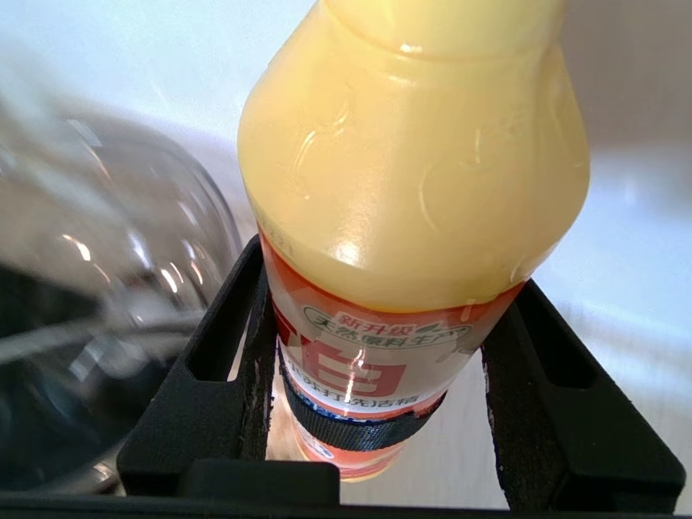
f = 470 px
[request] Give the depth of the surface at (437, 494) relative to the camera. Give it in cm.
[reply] 25.7
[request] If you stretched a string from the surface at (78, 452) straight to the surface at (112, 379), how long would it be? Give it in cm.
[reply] 4.2
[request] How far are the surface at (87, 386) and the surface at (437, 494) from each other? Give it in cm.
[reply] 20.9
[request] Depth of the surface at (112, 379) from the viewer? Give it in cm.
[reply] 26.9
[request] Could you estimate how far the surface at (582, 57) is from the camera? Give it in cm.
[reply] 15.4
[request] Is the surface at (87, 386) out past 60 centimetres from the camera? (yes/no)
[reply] no
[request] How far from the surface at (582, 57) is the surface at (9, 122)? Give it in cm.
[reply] 31.4
